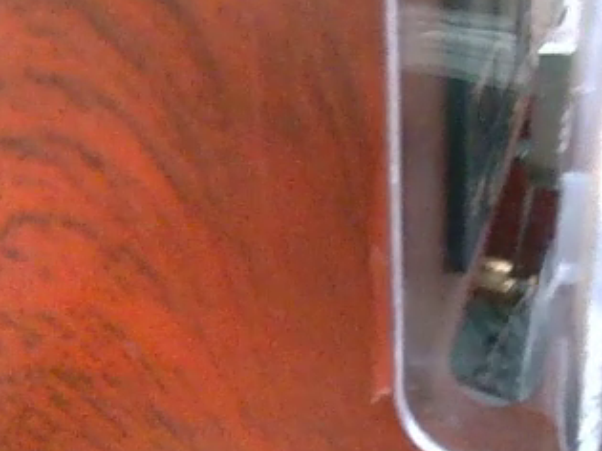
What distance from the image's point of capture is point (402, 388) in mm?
64

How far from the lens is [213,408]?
7.2 cm

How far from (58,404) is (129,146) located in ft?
0.118

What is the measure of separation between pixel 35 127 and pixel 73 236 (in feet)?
0.034

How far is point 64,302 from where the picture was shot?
0.238ft

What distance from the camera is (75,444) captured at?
0.278ft

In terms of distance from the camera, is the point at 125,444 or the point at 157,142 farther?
the point at 125,444

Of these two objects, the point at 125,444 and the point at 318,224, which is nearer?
the point at 318,224

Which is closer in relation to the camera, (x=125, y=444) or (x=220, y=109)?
(x=220, y=109)

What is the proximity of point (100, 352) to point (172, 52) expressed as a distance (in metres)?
0.034

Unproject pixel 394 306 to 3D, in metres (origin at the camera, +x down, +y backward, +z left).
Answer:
(0.007, -0.060, -0.008)

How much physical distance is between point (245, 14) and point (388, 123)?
0.012m

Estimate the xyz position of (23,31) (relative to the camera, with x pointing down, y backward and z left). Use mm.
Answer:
(-15, -59, 21)

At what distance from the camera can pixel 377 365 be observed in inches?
2.46

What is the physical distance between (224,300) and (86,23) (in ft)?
0.081

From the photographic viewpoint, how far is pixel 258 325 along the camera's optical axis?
0.064 m

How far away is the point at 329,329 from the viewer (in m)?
0.062

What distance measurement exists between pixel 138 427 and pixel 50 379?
1.1 cm

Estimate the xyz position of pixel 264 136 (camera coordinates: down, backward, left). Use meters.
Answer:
(-0.006, -0.055, 0.003)

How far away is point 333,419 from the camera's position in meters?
0.067

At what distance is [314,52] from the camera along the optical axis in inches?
1.99
